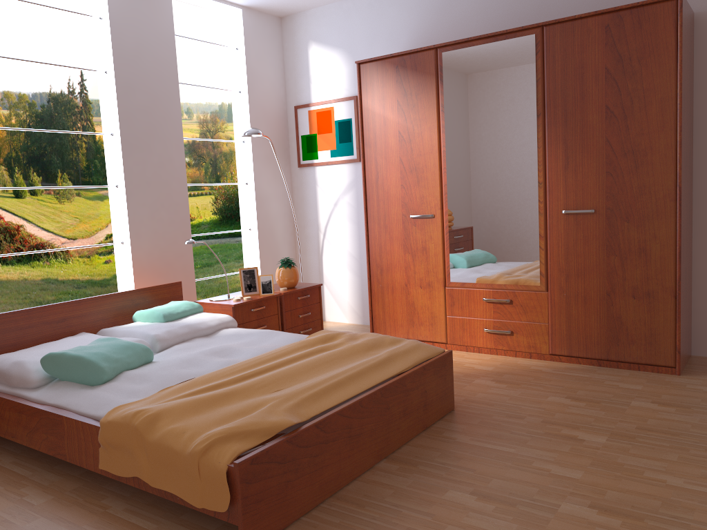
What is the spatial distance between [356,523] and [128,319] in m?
2.29

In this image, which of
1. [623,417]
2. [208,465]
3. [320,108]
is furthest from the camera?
[320,108]

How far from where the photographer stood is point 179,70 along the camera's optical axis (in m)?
6.40

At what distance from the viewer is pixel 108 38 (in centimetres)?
391

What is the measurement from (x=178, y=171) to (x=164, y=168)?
12cm

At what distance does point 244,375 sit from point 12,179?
403 centimetres

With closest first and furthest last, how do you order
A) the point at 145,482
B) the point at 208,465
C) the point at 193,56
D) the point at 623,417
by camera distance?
1. the point at 208,465
2. the point at 145,482
3. the point at 623,417
4. the point at 193,56

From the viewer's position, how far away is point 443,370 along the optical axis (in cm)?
288

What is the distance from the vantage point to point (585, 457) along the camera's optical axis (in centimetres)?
239

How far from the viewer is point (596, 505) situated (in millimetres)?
2029

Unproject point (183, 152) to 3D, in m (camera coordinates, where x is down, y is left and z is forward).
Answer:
(-0.81, 1.21, 4.37)

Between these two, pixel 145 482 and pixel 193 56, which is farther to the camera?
pixel 193 56

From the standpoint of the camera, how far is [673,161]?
3.21 meters

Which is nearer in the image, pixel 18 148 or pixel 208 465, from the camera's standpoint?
pixel 208 465

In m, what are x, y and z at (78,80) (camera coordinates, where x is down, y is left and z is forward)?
(-1.75, 2.60, 5.79)

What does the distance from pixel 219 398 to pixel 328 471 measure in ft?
1.62

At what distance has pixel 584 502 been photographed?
2.05 m

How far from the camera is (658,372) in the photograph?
11.1 ft

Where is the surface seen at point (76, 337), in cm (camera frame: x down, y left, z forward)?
(39, 147, 325)

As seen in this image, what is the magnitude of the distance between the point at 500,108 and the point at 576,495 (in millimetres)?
2368

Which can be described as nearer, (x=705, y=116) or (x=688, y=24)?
(x=688, y=24)

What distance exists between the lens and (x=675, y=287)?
328cm

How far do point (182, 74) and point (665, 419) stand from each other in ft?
18.3
